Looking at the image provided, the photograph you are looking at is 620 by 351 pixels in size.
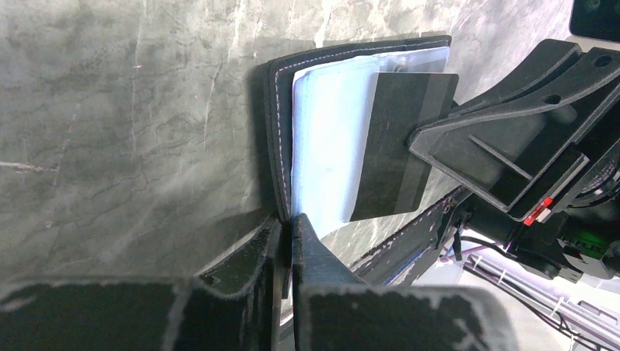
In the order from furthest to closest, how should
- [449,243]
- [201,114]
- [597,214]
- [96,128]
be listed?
1. [449,243]
2. [597,214]
3. [201,114]
4. [96,128]

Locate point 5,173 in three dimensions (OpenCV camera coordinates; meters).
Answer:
(-0.070, 0.000, 0.075)

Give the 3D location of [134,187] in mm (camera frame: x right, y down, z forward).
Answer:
(-53, 4, 100)

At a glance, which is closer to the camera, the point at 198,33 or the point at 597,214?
the point at 198,33

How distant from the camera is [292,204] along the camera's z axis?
0.458ft

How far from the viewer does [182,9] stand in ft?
0.292

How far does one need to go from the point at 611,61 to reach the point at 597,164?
0.054m

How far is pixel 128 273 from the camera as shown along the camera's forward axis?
11.1 cm

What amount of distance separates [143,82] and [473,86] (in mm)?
285

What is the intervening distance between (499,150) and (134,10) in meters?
0.191

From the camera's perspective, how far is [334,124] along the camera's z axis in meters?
0.149

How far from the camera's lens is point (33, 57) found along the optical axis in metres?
0.070

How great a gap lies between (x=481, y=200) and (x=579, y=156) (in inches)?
11.27

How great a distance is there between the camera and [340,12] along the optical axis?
0.134 metres

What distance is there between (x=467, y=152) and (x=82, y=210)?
18.4 centimetres

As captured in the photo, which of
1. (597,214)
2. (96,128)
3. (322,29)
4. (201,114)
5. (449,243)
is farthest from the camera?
(449,243)

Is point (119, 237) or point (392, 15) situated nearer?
point (119, 237)

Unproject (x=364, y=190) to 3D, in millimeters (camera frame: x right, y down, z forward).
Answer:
(30, 8, 187)

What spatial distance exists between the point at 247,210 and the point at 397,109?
8.9 centimetres

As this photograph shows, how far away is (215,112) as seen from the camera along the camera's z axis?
11.1cm

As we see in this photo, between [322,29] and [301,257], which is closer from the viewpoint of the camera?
[301,257]

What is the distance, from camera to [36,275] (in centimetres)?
8.9

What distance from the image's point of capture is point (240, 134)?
122 mm
